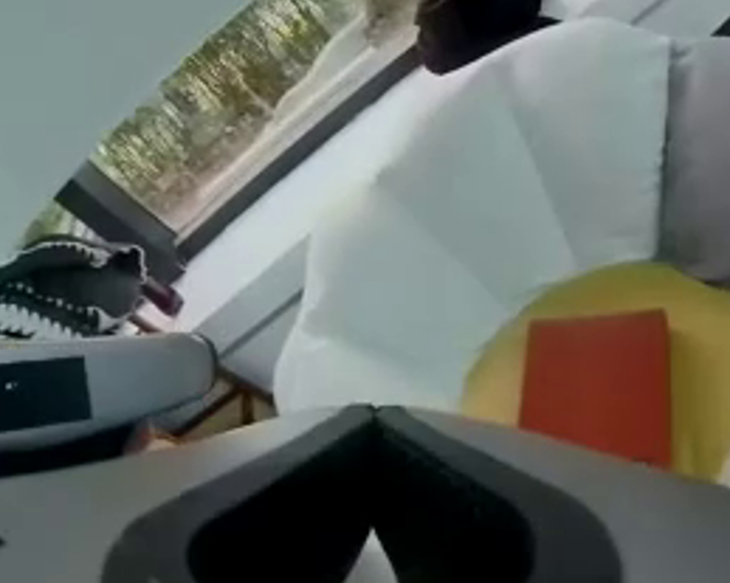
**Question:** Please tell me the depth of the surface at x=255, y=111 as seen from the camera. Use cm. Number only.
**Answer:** 99.2

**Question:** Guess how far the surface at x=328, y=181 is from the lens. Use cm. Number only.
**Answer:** 85.6

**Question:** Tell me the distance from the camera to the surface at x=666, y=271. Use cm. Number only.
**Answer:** 51.3

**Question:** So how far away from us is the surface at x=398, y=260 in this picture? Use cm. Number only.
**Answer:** 65.3

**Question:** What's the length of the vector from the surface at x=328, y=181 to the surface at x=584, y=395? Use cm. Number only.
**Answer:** 62.6

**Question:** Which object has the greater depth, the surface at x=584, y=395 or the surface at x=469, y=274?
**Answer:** surface at x=469, y=274

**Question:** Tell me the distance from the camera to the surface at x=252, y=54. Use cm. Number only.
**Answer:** 89.4

